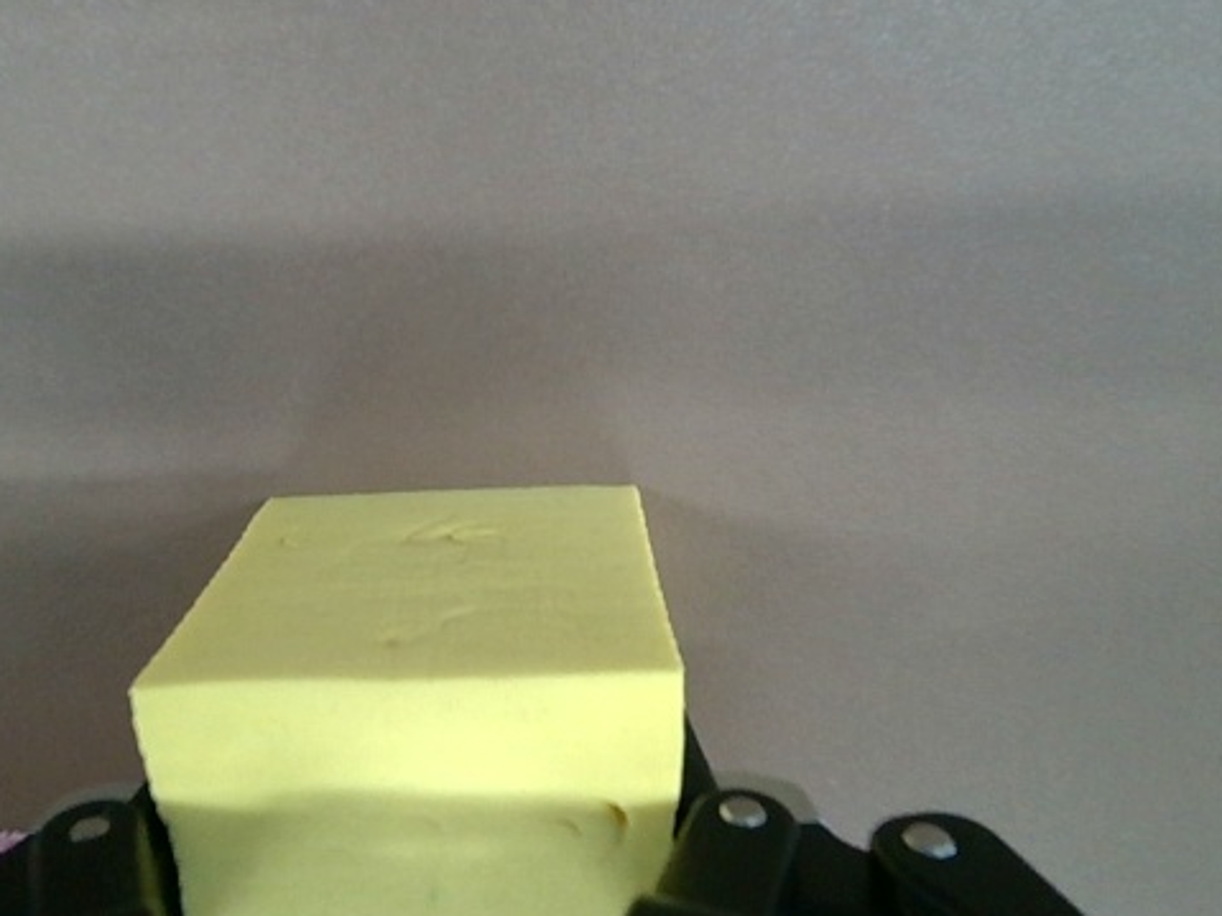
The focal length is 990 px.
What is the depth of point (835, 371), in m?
0.16
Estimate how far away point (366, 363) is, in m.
0.16
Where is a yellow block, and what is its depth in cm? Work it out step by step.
Pixel: (412, 710)
Opposite edges: (136, 725), (682, 725)
Size in pixels = 682 - 136 = 546 px
Real size ≈ 5.9 cm
Depth = focal length × real size / size in pixels = 990 × 5.9 / 546 = 10.7 cm
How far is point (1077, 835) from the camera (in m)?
0.18
